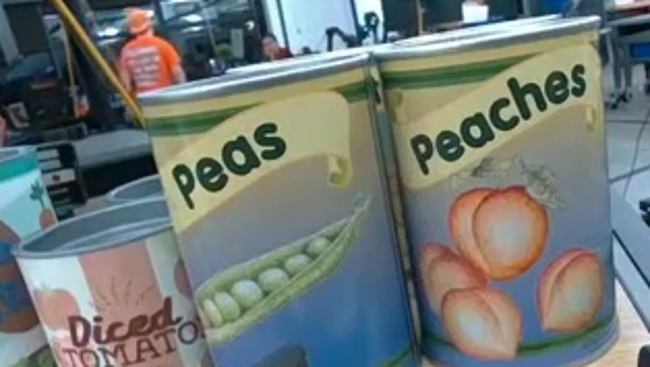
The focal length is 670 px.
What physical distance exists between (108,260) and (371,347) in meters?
0.085

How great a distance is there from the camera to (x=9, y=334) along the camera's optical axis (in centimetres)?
24.5

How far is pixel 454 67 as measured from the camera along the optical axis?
0.176 metres

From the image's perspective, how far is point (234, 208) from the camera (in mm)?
181

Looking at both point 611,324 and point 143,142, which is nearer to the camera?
point 611,324

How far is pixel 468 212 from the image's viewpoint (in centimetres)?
18.4

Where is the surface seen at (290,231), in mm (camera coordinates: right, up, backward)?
(-8, -13, -181)

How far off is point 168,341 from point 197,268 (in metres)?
0.041

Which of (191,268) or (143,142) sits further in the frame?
(143,142)

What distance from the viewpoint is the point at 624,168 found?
4.009 meters

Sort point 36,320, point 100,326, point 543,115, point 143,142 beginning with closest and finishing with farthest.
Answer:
point 543,115
point 100,326
point 36,320
point 143,142

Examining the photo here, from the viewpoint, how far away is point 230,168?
179 millimetres

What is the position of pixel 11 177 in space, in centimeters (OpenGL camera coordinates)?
(-10.7, 0.1, -24.9)

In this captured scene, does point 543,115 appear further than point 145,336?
No

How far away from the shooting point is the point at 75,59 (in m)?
1.501

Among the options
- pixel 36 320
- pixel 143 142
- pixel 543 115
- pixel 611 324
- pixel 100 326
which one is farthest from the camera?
pixel 143 142

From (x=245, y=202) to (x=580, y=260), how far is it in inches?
3.75

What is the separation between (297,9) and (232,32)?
51.3 cm

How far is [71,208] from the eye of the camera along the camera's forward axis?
23.95 inches

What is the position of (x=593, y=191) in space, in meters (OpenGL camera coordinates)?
(0.077, -0.002, -0.183)

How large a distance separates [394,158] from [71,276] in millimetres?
105

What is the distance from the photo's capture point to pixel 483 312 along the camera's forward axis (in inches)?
7.45

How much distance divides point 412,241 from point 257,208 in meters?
0.051
